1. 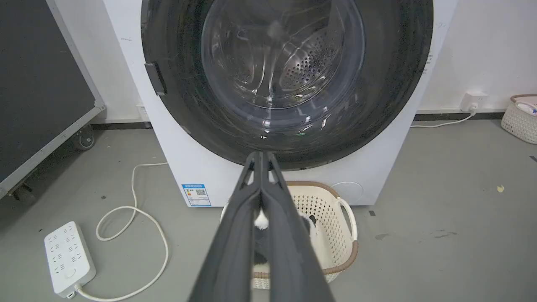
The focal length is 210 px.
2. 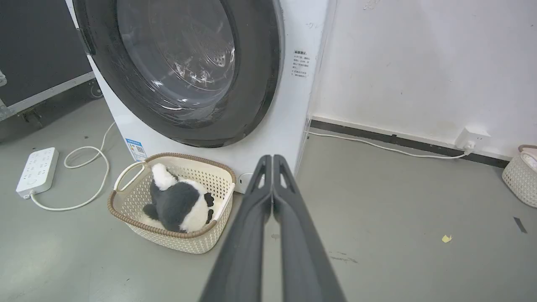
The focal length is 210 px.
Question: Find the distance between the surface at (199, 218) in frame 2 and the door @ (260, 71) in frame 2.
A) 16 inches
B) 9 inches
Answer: A

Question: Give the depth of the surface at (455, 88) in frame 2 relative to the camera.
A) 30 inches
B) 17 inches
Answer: A

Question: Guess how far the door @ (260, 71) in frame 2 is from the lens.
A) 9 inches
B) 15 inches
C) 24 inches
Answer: B

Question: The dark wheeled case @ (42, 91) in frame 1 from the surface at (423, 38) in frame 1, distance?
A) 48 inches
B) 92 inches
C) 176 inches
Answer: A

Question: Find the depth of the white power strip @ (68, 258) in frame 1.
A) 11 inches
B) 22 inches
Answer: B

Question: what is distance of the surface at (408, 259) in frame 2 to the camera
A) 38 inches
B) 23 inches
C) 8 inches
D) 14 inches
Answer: B

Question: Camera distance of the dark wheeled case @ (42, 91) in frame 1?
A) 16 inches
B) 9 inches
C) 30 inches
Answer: C

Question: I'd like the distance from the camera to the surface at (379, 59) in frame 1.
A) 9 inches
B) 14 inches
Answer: B

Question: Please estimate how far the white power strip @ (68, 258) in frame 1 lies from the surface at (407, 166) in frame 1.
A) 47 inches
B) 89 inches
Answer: A

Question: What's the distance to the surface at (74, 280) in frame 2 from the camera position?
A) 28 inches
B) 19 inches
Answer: B

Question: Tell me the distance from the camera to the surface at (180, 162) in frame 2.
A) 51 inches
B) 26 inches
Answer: B

